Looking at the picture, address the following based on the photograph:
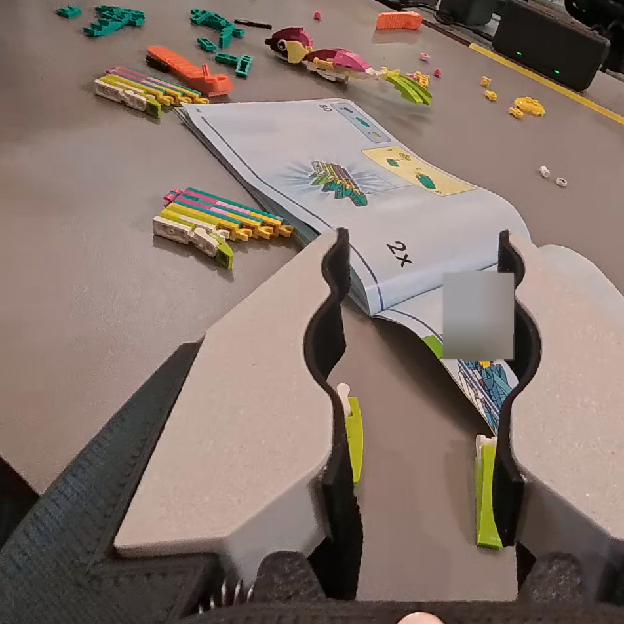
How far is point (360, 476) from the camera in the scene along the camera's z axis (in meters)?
0.18

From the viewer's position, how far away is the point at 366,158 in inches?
13.18

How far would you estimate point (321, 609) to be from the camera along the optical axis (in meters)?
0.06

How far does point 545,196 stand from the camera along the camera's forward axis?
0.35 metres

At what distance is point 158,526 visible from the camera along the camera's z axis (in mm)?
72

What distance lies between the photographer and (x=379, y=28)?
54.6 cm

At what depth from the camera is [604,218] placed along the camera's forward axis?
338 mm

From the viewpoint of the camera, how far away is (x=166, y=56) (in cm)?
38.0
